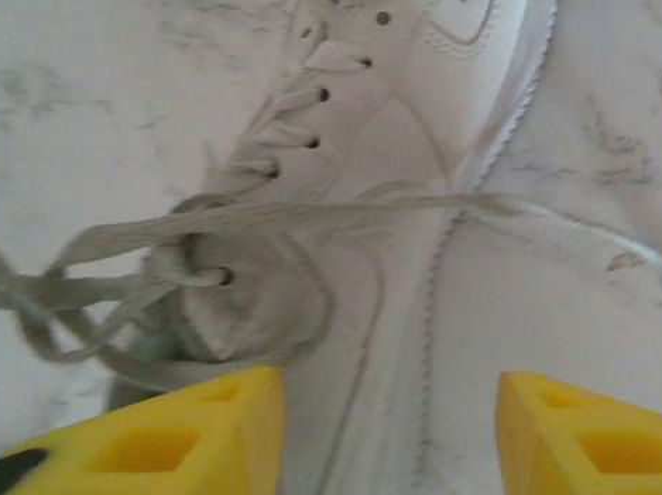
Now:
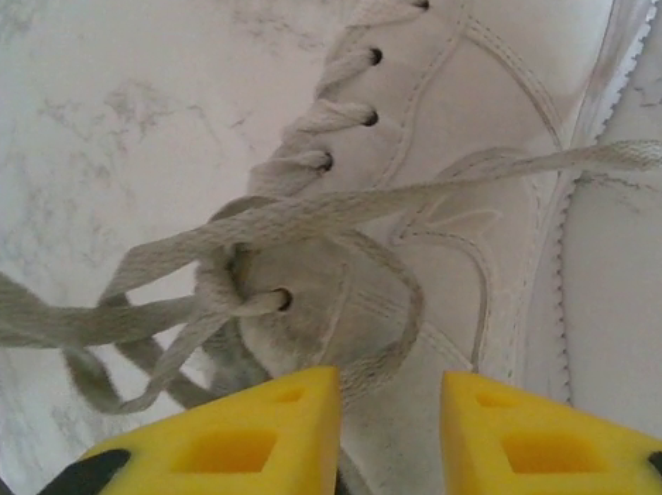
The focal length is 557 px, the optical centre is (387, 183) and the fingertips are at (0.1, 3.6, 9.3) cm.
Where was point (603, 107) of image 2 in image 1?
[484, 165]
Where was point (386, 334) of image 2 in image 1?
[304, 315]
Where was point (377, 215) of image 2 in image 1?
[312, 223]
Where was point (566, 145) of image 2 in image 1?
[454, 189]
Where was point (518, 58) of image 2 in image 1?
[430, 117]
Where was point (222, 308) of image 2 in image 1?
[173, 277]
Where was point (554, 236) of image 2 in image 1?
[431, 262]
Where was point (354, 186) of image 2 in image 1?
[296, 195]
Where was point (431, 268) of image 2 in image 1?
[342, 267]
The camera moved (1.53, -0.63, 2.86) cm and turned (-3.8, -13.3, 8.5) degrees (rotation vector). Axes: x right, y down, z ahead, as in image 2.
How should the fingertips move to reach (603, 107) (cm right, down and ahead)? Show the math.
Same point in image 1: (484, 165)
Lens distortion: small, but the point shifts too little to triangulate reliably
Depth ≈ 15.4 cm
Right of the camera = (x − centre x) × depth ÷ focal length = (603 − 387) × 15.4 ÷ 557 = 6.0 cm
Down from the camera = (y − centre y) × depth ÷ focal length = (107 − 183) × 15.4 ÷ 557 = -2.1 cm
Offset = (right, down, depth) − fingertips = (6.0, -2.1, 15.4) − (0.1, 3.6, 9.3) = (5.9, -5.7, 6.1) cm
Would the fingertips close on that exact spot? no
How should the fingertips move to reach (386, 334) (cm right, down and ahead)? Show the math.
Same point in image 1: (304, 315)
Lens distortion: small
With the camera's turn undone = (304, 315) rotated by (3.8, 13.3, -8.5) degrees = (451, 277)
Shift in x = 451 − 386 = 65 px
Pixels from centre = 451 − 387 = 64 px
Depth = (focal length × move right − pixels from centre × move ahead) ÷ shift = (557 × 1.53 − 64 × 2.86) ÷ 65 = (852.21 − 183.04) ÷ 65 = 669.17 ÷ 65 = 10.3 cm
Right of the camera = (x − centre x) × depth ÷ focal length = (386 − 387) × 10.3 ÷ 557 = 0.0 cm
Down from the camera = (y − centre y) × depth ÷ focal length = (334 − 183) × 10.3 ÷ 557 = 2.8 cm
Offset = (right, down, depth) − fingertips = (0.0, 2.8, 10.3) − (0.1, 3.6, 9.3) = (-0.1, -0.8, 1.0) cm
Would the fingertips close on that exact spot? maybe
